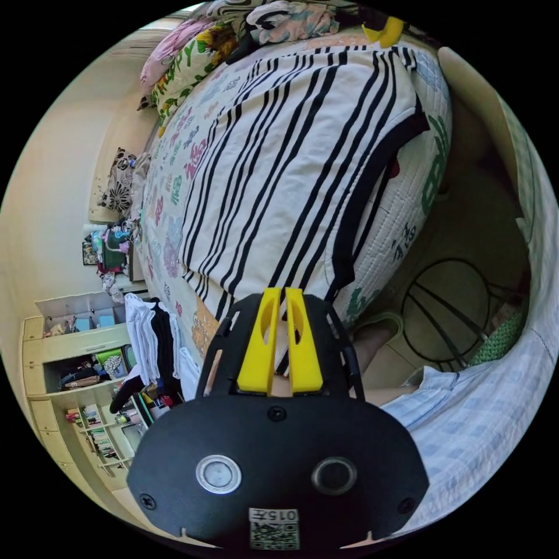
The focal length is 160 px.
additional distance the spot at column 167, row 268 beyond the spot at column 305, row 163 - 258 millimeters
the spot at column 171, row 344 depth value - 395 millimeters
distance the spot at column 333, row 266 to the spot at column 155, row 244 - 580 millimeters
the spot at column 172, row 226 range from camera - 349 millimeters
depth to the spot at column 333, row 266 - 132 millimeters
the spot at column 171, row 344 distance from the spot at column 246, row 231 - 426 millimeters
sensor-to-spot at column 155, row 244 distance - 444 millimeters
